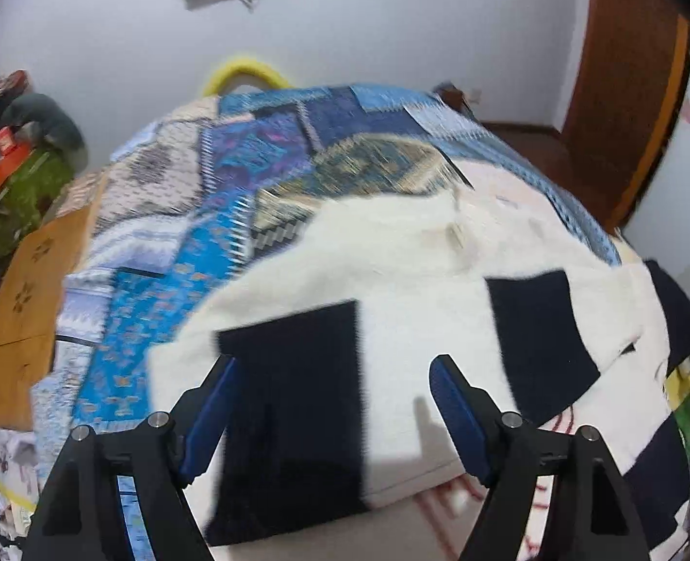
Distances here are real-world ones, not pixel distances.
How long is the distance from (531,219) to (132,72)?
1487 mm

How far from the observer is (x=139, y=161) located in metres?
0.44

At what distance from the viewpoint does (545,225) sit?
241 millimetres

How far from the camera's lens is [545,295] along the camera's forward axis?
8.18 inches

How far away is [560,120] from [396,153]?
88.45 inches

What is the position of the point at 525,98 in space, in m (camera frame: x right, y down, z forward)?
(1.220, -1.214, 1.443)

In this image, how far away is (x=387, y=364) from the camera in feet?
0.56

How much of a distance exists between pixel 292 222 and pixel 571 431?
0.29 metres

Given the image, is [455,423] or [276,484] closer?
[455,423]

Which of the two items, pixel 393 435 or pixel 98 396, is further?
pixel 98 396

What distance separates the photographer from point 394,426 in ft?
0.48

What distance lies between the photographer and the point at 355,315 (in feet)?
0.64

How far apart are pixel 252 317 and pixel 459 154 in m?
0.33

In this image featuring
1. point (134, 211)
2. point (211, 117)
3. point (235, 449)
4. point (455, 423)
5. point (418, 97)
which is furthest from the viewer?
point (418, 97)

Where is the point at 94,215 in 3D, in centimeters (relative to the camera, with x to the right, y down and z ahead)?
(-46.4, -12.2, 39.8)

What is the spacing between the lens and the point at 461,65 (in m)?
1.22

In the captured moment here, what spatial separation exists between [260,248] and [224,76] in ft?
3.96

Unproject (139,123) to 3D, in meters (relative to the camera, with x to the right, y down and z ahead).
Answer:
(-0.948, -0.737, 0.994)

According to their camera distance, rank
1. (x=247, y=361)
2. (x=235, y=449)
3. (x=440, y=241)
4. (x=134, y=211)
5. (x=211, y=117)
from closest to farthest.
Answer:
(x=235, y=449), (x=247, y=361), (x=440, y=241), (x=134, y=211), (x=211, y=117)

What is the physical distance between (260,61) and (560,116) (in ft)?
6.81

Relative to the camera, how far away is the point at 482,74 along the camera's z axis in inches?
50.23

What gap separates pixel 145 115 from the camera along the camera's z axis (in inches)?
38.81

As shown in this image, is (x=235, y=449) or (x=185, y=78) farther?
(x=185, y=78)
